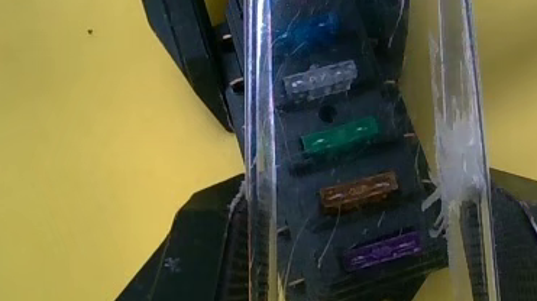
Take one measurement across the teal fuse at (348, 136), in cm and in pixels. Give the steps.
Real size: about 1.6 cm
Edges: (304, 150), (378, 127)
Apparent size = sqrt((378 - 304)^2 + (150 - 127)^2) = 77 px
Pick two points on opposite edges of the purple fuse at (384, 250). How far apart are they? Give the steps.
Real size: about 1.6 cm
Edges: (344, 262), (418, 240)
Apparent size = sqrt((418 - 344)^2 + (262 - 240)^2) = 77 px
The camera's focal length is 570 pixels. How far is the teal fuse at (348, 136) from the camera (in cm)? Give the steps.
Distance = focal length * real size / apparent size = 570 * 1.6 / 77 = 11.8 cm
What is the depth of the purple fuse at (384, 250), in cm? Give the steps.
Distance = focal length * real size / apparent size = 570 * 1.6 / 77 = 11.8 cm
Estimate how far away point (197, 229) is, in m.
0.074
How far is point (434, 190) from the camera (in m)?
0.106
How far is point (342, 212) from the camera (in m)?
0.112
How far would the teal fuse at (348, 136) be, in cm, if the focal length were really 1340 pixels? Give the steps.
Distance = focal length * real size / apparent size = 1340 * 1.6 / 77 = 27.8 cm
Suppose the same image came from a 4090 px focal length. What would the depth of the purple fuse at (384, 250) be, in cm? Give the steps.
Distance = focal length * real size / apparent size = 4090 * 1.6 / 77 = 85.0 cm
